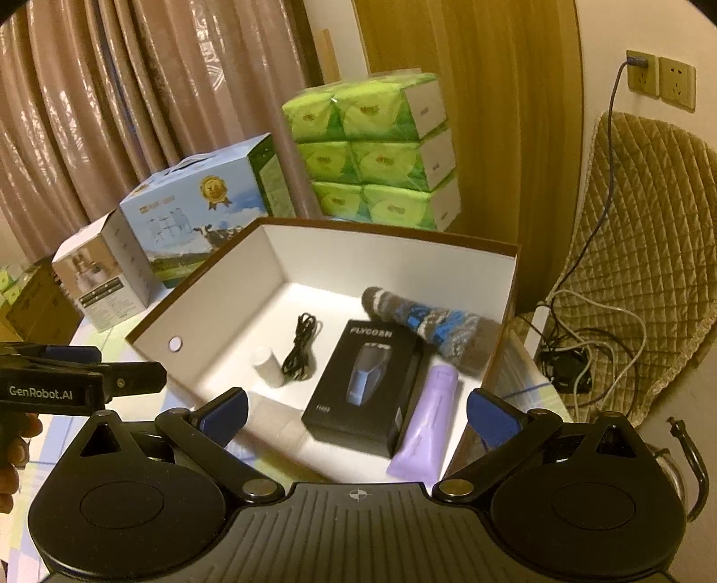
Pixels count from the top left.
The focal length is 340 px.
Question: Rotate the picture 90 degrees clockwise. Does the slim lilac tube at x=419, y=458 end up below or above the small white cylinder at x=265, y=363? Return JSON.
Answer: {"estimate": "below"}

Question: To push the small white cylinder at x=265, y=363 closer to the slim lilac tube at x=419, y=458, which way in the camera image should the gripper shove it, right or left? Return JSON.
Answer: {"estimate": "right"}

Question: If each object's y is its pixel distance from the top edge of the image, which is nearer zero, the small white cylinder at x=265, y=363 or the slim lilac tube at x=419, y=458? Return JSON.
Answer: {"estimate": "the small white cylinder"}

